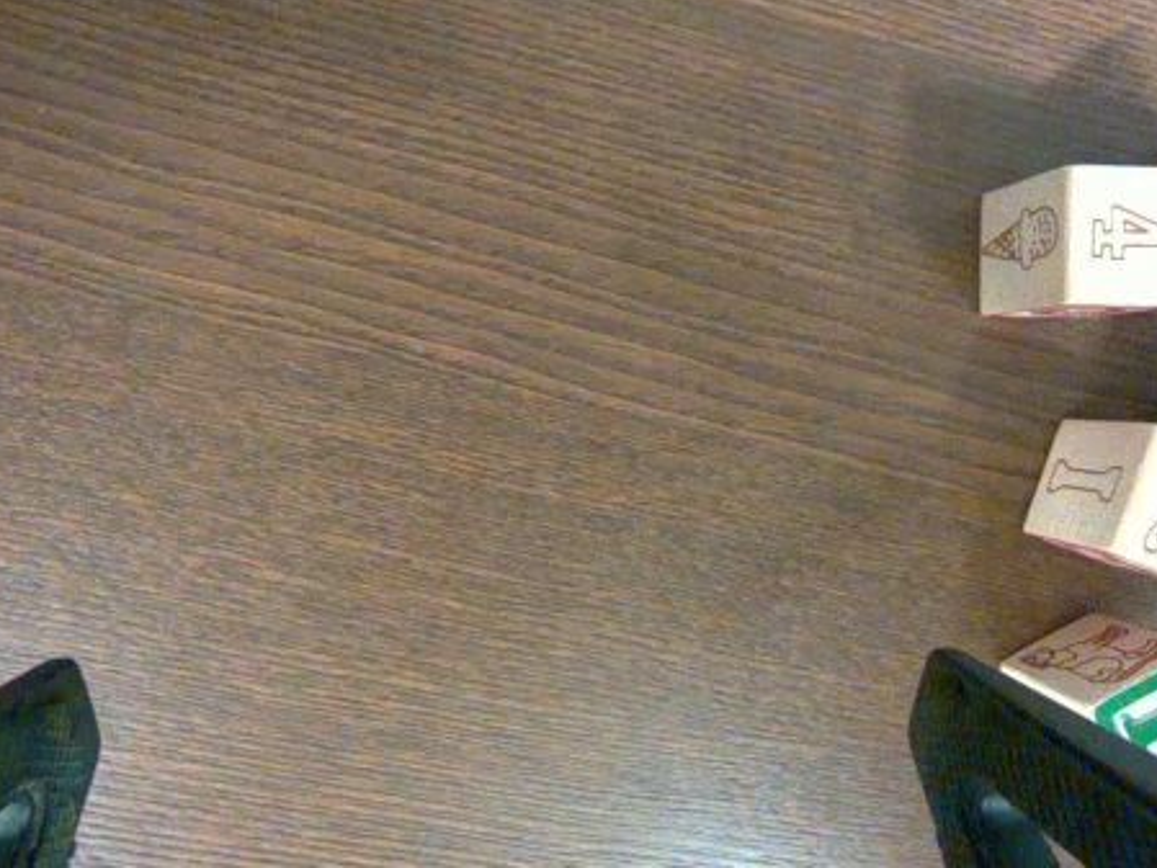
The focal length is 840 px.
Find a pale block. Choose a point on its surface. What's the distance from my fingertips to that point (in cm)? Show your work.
Where the fingertips would meet: at (501, 702), depth ≈ 9.5 cm
Pale block: at (1083, 253), depth ≈ 17.9 cm
Ahead = object depth - fingertip depth = 17.9 - 9.5 = 8.4 cm
Right of the fingertips ≈ 12.4 cm
Down from the fingertips ≈ -6.7 cm
Straight-line distance = √(ahead² + right² + down²) = √(8.4² + 12.4² + (-6.7)²) = 16.4 cm
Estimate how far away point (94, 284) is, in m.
0.191
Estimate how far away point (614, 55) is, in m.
0.201
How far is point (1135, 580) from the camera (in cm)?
21.5
